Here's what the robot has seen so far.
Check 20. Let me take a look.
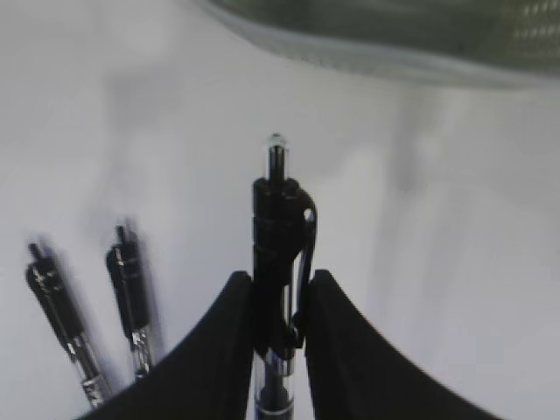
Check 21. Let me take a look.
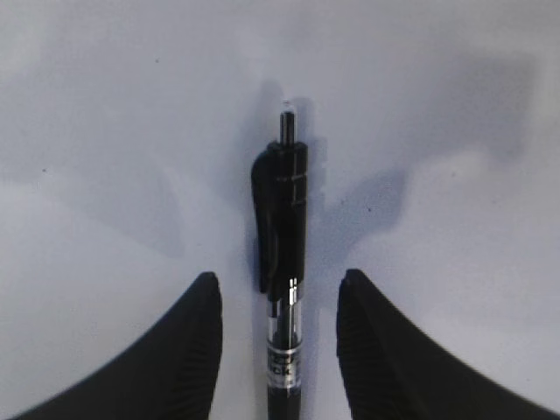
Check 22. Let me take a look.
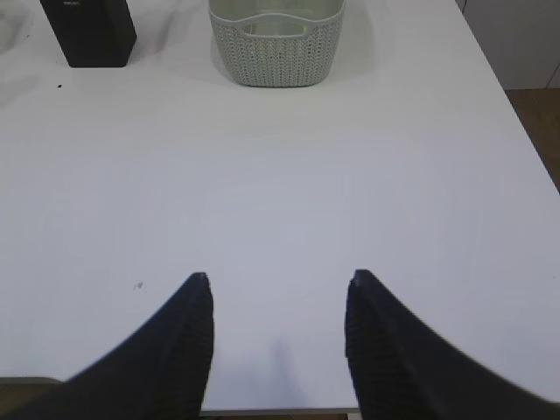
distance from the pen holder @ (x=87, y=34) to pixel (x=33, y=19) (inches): 7.3
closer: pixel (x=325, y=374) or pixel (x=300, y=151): pixel (x=325, y=374)
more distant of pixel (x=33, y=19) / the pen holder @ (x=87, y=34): pixel (x=33, y=19)
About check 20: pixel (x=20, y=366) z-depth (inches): 9.5
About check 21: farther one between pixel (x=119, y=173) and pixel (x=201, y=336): pixel (x=119, y=173)
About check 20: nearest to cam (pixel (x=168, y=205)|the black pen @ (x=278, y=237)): black pen @ (x=278, y=237)
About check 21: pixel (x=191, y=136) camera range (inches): 4.8
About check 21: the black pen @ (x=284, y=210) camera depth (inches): 4.8
